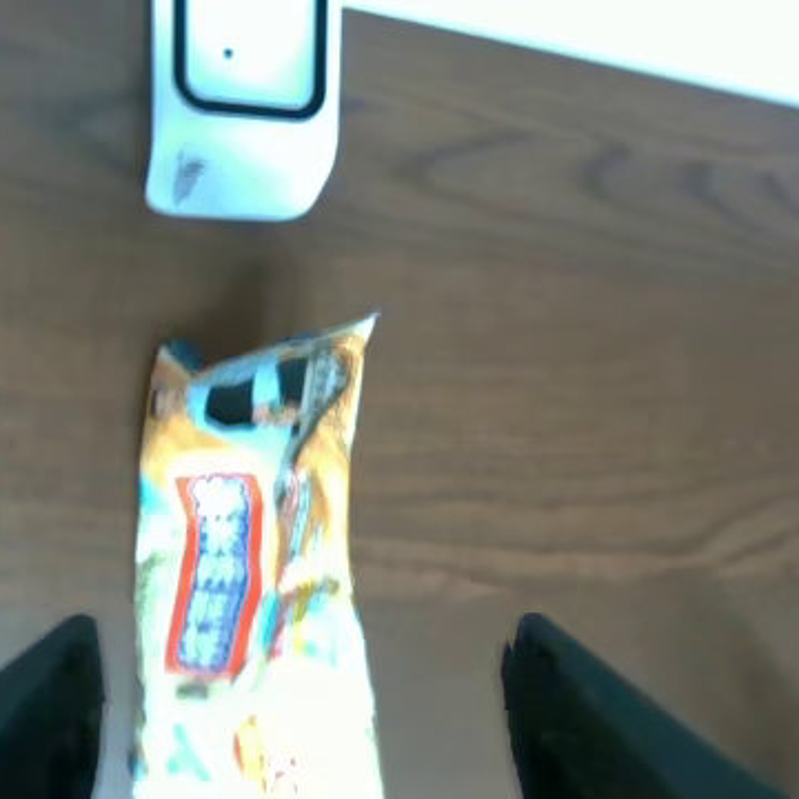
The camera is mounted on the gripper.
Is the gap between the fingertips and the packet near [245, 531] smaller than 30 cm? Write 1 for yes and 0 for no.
1

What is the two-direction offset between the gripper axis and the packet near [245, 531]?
2.1 cm left / 10.2 cm down

